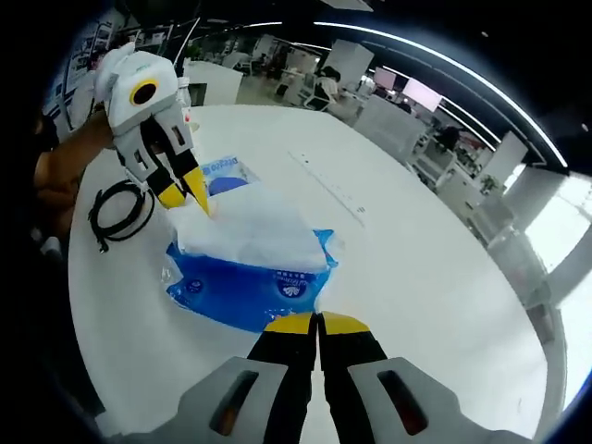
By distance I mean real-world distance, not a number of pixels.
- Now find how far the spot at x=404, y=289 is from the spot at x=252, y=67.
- 5.44 m.
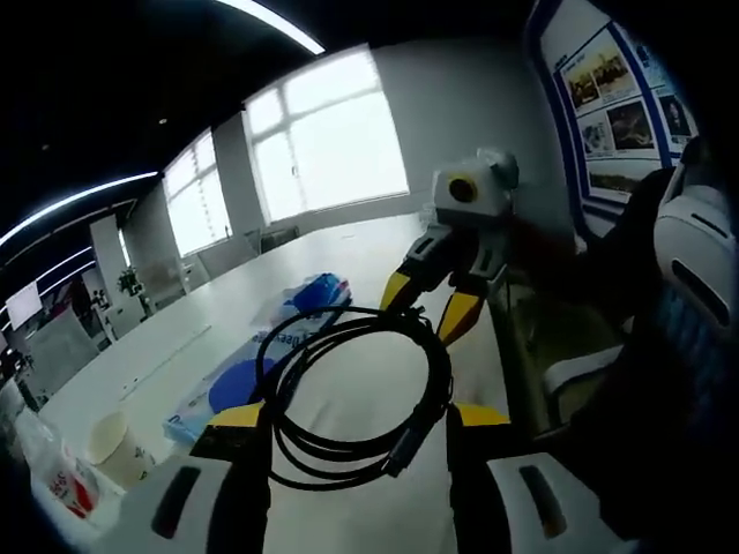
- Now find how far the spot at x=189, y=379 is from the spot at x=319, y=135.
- 2.60 m.
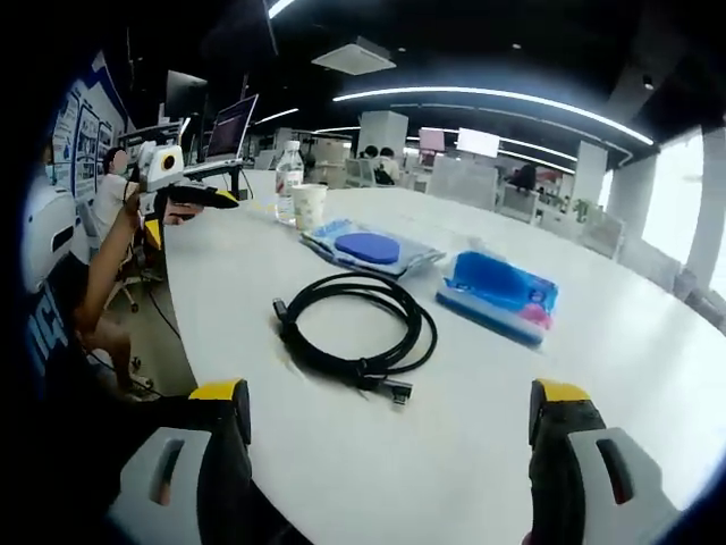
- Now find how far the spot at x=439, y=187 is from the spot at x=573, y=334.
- 1.62 m.
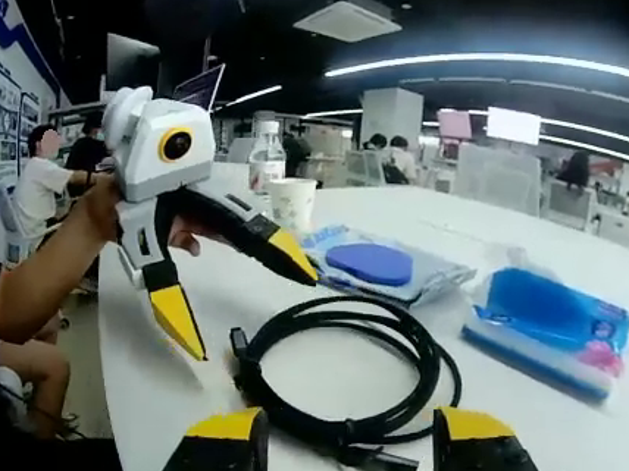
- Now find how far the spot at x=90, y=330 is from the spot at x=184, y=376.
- 1.78 m.
